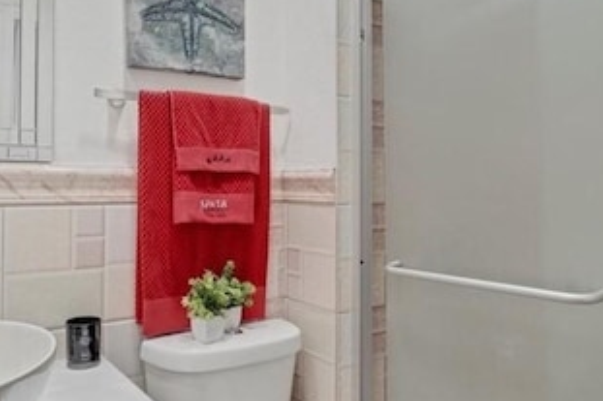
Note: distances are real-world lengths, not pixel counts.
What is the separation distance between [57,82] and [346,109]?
75 cm

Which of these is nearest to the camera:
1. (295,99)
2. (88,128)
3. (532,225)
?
(532,225)

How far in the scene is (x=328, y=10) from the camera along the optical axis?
5.07ft

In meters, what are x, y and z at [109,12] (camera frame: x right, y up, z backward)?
(-0.49, 0.48, -1.41)

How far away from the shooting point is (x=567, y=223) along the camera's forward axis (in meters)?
1.10

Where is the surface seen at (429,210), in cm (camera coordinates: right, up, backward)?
(32, -3, -137)

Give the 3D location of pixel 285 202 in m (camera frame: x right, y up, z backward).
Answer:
(-0.05, -0.01, -1.67)

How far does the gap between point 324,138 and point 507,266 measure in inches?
24.1

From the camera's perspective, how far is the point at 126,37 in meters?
1.42

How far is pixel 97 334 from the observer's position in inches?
49.0

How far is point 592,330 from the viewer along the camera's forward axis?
1.06 m

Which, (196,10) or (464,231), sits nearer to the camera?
(464,231)

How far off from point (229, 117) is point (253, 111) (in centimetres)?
8

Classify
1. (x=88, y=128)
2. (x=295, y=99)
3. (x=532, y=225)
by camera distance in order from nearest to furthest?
(x=532, y=225) < (x=88, y=128) < (x=295, y=99)

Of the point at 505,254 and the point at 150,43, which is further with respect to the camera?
the point at 150,43

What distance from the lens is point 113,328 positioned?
4.45 ft

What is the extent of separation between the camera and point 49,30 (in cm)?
131

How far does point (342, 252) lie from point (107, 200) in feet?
2.10

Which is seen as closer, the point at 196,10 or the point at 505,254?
the point at 505,254

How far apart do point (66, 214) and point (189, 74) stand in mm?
511

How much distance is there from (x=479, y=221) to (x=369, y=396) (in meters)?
0.62

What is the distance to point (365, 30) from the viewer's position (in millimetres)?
1563

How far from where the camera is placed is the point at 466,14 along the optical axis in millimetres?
1287
